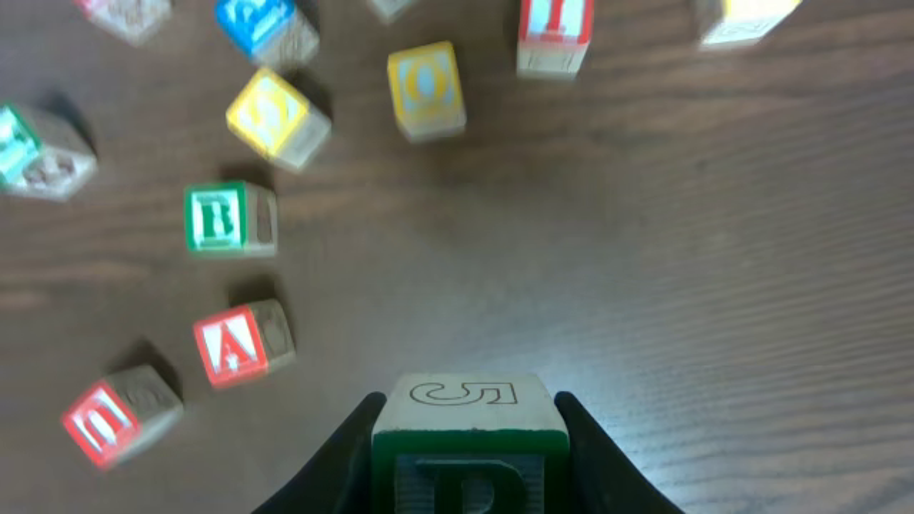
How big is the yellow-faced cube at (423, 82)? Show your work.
Real size ~ 4.2 cm
Opposite edges: (417, 48), (435, 138)
Apparent size = sqrt((435 - 417)**2 + (138 - 48)**2) = 92 px
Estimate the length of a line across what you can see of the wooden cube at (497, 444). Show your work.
Real size ~ 2.9 cm
Opposite edges: (372, 444), (569, 444)
Apparent size = 569 - 372 = 197 px
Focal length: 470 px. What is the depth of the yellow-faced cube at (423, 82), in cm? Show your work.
Depth = focal length * real size / apparent size = 470 * 4.2 / 92 = 21.5 cm
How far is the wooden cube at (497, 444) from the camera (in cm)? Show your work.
Depth = focal length * real size / apparent size = 470 * 2.9 / 197 = 6.9 cm
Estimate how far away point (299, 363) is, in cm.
24.0
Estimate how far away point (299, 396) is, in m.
0.240
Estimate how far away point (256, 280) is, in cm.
24.2
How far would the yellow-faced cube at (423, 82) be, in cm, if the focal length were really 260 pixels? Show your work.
Depth = focal length * real size / apparent size = 260 * 4.2 / 92 = 11.9 cm
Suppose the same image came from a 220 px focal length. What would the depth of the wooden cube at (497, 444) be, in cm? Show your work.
Depth = focal length * real size / apparent size = 220 * 2.9 / 197 = 3.2 cm
